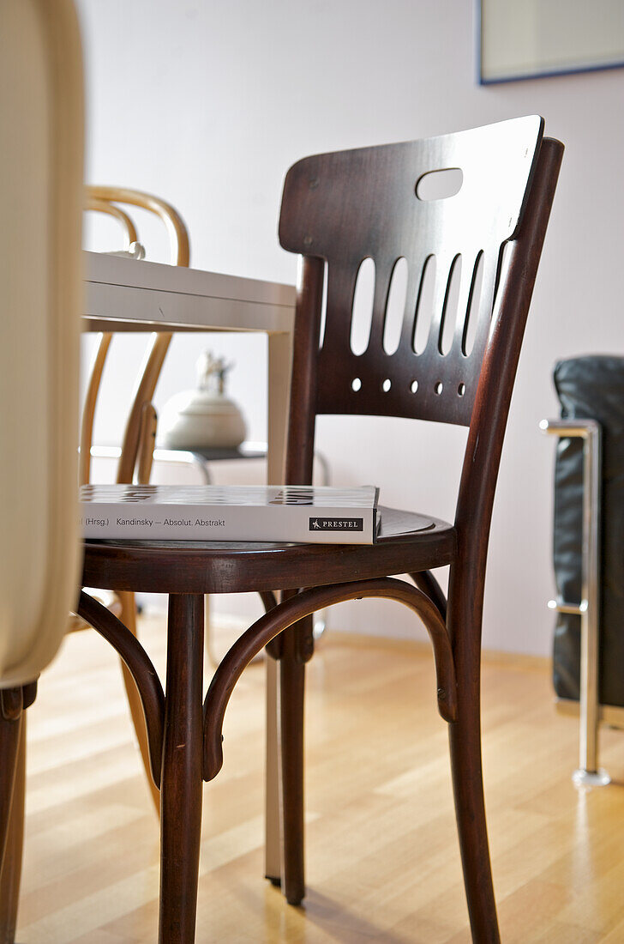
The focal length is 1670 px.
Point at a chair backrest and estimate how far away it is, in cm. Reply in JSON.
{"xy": [417, 234], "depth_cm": 194.1}
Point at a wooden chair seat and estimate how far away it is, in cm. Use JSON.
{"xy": [267, 559], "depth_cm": 155.9}
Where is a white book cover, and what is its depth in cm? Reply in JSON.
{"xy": [230, 513], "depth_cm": 160.4}
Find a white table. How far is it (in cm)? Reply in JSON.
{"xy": [210, 309], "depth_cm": 185.4}
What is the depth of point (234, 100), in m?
3.785
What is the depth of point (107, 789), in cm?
247.1
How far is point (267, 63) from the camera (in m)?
3.712
